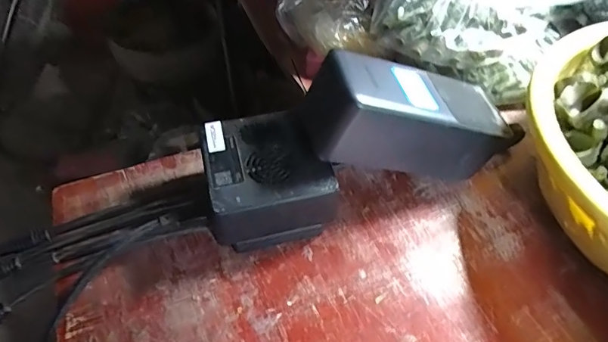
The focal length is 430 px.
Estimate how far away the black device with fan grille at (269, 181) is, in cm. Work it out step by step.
Edge pixels: (269, 113), (269, 245)
Physical size ~ 8.6 cm
Size in the image = 245 - 113 = 132 px
Distance = focal length * physical size / size in the image = 430 * 8.6 / 132 = 28.0 cm
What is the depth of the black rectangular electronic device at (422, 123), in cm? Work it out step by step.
Edge pixels: (309, 88), (521, 138)
Physical size ~ 14.1 cm
Size in the image = sqrt((521 - 309)**2 + (138 - 88)**2) = 218 px
Distance = focal length * physical size / size in the image = 430 * 14.1 / 218 = 27.8 cm
